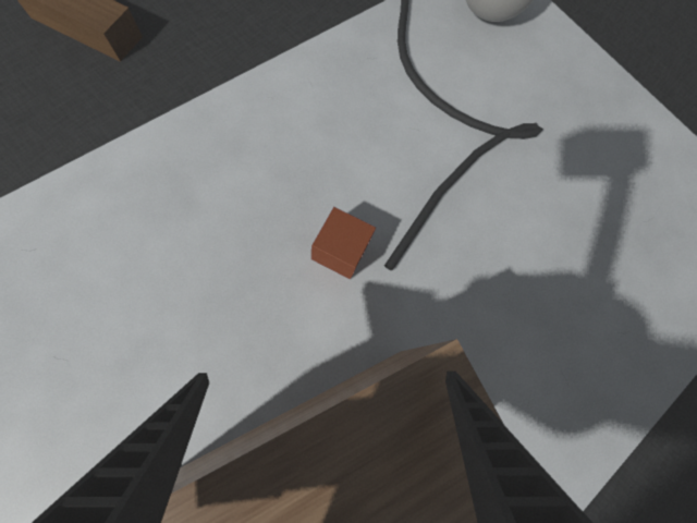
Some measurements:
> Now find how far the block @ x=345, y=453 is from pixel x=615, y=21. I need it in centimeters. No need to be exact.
Roughly 39 cm in a straight line.
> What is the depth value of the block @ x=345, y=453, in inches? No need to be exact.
It's roughly 5 in from the lens.
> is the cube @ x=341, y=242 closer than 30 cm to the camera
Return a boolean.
True
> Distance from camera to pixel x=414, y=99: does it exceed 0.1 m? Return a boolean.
True
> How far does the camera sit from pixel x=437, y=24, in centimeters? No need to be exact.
Maybe 28 cm.
